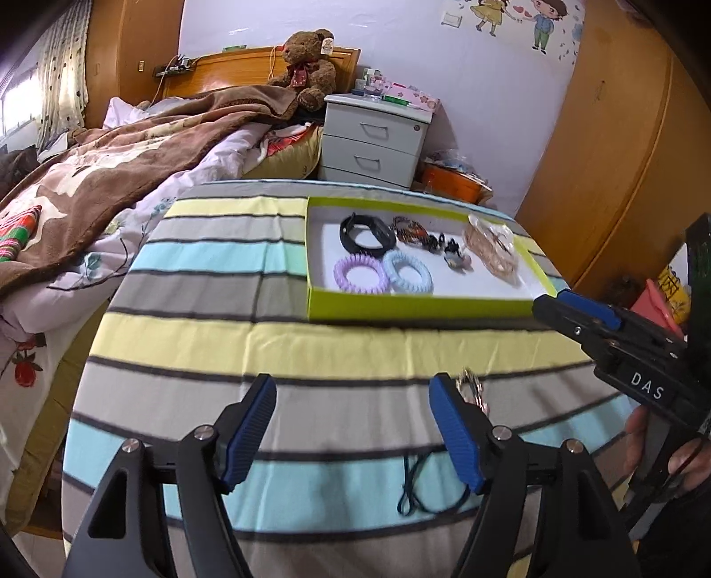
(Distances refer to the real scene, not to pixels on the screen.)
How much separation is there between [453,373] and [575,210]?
36.98 inches

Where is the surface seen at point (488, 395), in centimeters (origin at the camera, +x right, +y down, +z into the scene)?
(11.0, 7.2, 19.3)

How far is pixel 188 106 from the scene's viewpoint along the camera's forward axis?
32.03 inches

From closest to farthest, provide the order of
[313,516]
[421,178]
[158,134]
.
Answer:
[313,516] < [158,134] < [421,178]

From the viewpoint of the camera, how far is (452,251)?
0.284m

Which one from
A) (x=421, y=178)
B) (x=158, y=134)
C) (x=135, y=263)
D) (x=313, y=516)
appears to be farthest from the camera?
(x=421, y=178)

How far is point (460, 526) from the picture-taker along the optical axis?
4.78 inches

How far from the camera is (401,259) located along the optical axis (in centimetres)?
26.8

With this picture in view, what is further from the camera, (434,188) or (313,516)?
(434,188)

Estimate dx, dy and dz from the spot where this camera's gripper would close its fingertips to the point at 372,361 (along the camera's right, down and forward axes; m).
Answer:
(0.016, 0.006, 0.068)

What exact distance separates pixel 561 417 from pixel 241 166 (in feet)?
2.651

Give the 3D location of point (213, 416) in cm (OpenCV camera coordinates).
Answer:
(-8.9, 7.1, 14.9)

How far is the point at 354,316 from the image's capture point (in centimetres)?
21.5

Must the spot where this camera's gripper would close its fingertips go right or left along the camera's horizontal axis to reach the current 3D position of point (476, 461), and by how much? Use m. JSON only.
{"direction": "right", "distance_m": 0.038}

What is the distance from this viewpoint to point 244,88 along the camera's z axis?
2.589 ft

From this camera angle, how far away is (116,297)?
18.8cm

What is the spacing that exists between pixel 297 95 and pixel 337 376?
46.90 inches

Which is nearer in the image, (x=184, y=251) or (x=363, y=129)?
(x=184, y=251)

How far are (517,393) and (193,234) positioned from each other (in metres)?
0.363

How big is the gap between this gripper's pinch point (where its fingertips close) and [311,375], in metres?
0.060

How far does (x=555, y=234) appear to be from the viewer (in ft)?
2.669

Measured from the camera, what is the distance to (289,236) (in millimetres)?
279

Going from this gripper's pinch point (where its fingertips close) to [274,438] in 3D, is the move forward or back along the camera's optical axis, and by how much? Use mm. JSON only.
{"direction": "forward", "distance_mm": 18}

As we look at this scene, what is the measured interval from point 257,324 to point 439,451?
0.530 ft

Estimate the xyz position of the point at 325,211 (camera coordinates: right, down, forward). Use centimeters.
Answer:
(-2.9, -10.8, 29.9)

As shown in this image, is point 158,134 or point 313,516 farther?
point 158,134

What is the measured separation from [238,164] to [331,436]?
2.224 feet
